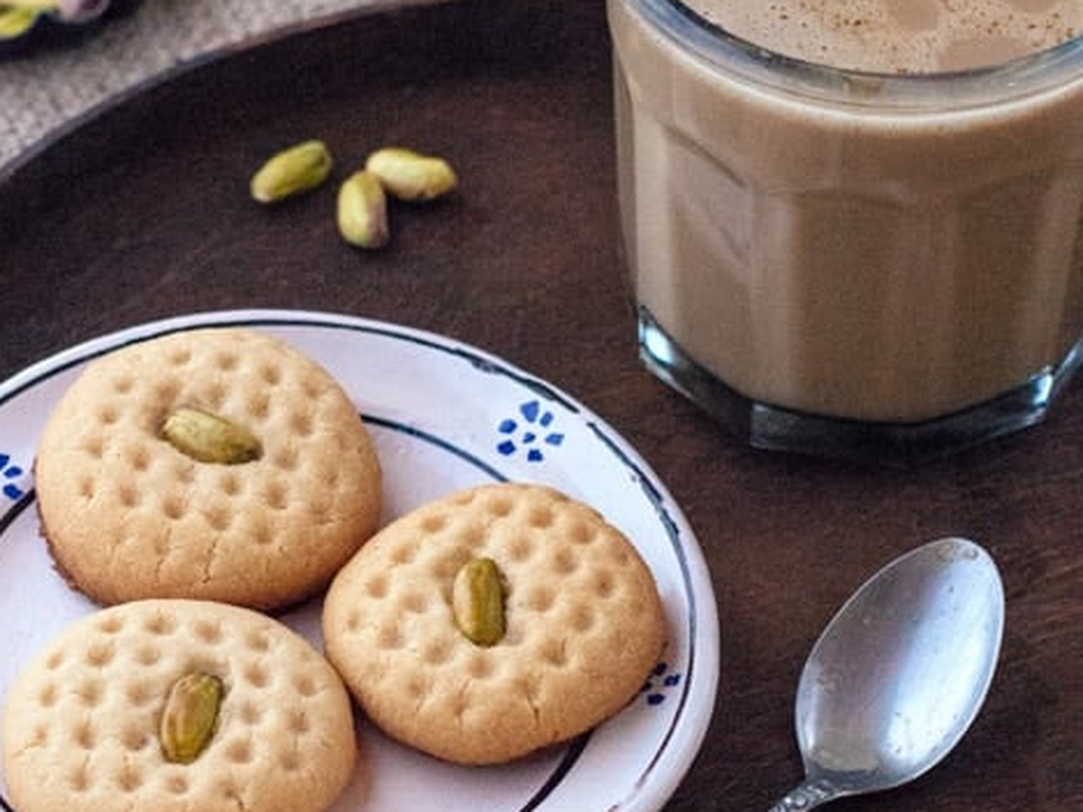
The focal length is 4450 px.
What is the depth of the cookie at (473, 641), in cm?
70.6
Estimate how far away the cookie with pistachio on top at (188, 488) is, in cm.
72.8
